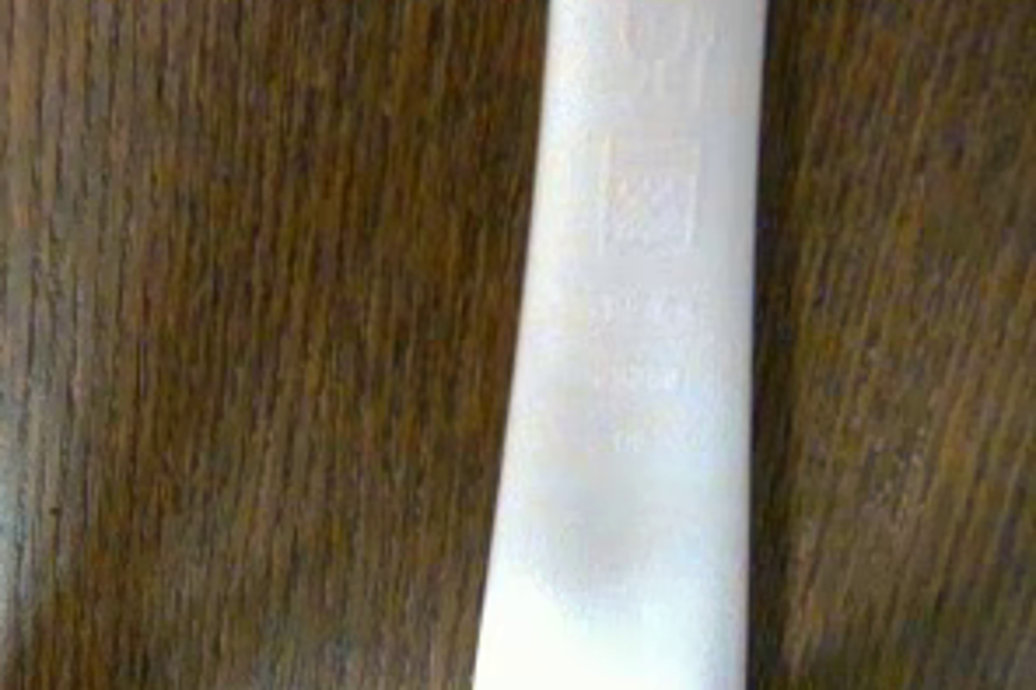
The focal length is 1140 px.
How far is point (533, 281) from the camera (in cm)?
7.7
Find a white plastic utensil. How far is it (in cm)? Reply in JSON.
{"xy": [610, 674], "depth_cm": 8.5}
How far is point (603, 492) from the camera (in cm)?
8.0
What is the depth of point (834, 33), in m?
0.071
